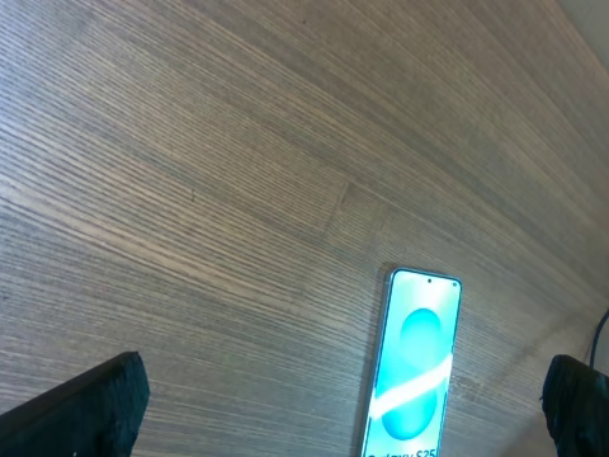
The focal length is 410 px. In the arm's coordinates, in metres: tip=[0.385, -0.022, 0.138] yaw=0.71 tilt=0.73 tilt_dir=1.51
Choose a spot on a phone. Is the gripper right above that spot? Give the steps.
Phone: pixel (423, 293)
Where the gripper would land: (201, 298)
Offset right in the picture ≈ 0.153 m
Offset up in the picture ≈ -0.004 m
Picture right, in the arm's axes = (cos(yaw), sin(yaw)) = (cos(0.71), sin(0.71)) = (0.758, 0.652)
Picture up, in the arm's axes = (-sin(yaw), cos(yaw)) = (-0.652, 0.758)
Move = offset right × picture right + offset up × picture up = 0.153 × (0.758, 0.652) + (-0.004) × (-0.652, 0.758) = (0.119, 0.097) m
Target = tip + move = (0.385, -0.022) + (0.119, 0.097) = (0.504, 0.075) m
Distance to move = √(0.119² + 0.097²) = 0.154 m
Lined up (within 0.02 m)? 0.154 ≥ 0.02, so no
